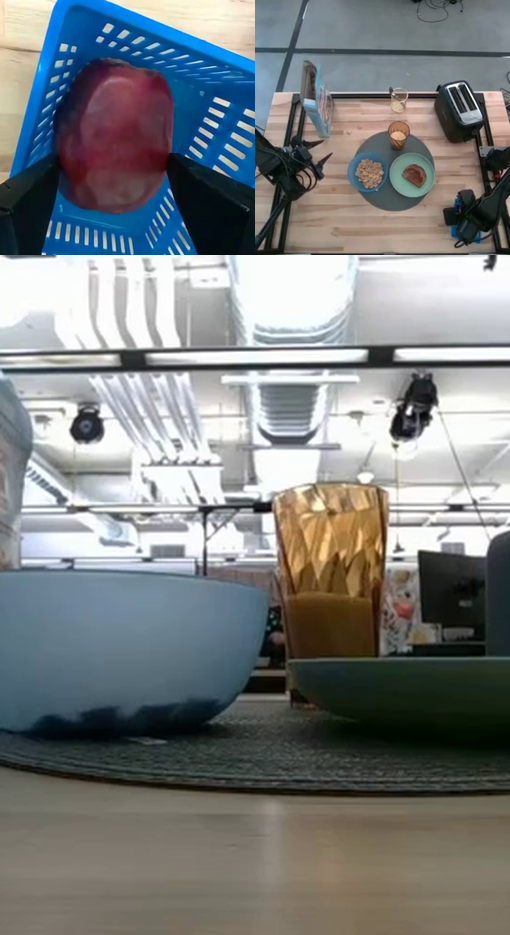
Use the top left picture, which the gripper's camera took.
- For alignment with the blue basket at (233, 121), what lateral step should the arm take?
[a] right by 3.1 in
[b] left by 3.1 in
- a
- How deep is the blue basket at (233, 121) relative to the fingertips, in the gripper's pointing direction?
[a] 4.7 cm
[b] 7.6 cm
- a
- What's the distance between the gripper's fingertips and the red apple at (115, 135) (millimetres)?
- 21 mm
